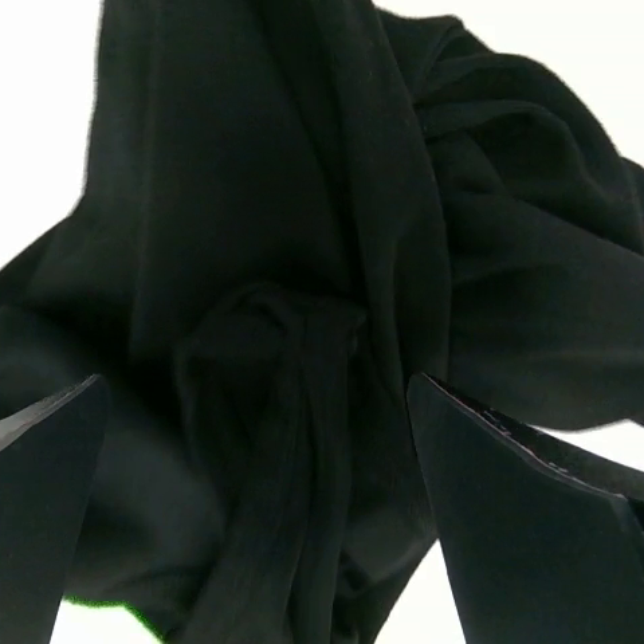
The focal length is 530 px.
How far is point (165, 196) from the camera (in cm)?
14.4
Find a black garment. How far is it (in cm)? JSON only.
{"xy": [341, 200], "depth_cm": 13.6}
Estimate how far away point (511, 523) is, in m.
0.090
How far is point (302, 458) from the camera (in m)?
0.151
